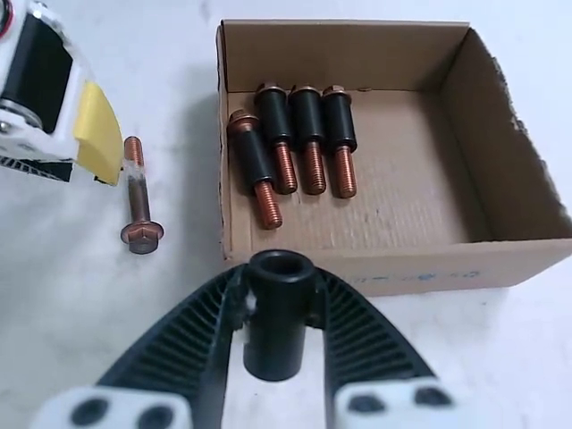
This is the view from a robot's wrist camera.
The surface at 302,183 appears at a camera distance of 234 mm.
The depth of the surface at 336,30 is 232 mm.
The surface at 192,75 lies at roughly 271 mm from the camera.
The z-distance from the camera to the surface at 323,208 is 228 mm.
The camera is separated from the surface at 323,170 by 231 mm.
